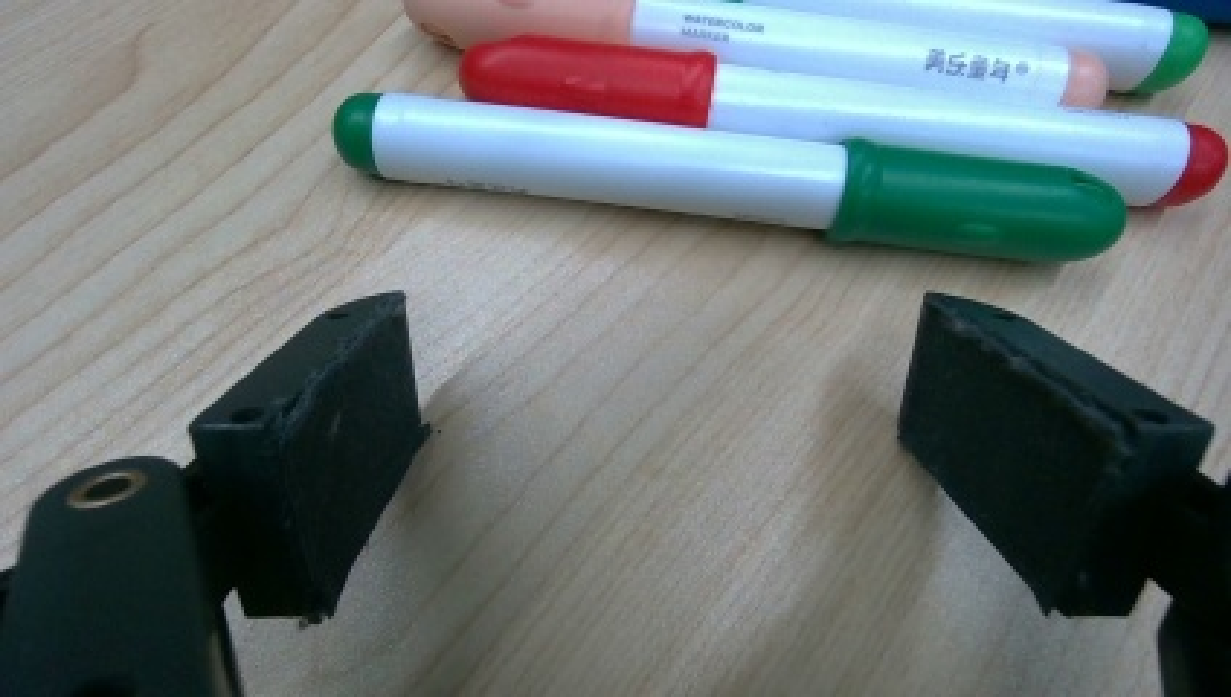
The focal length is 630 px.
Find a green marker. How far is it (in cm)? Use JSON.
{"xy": [895, 196], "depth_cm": 10.2}
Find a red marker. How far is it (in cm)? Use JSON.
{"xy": [1156, 155], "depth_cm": 10.6}
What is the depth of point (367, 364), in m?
0.072
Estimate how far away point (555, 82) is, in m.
0.114
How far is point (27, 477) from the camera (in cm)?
9.7
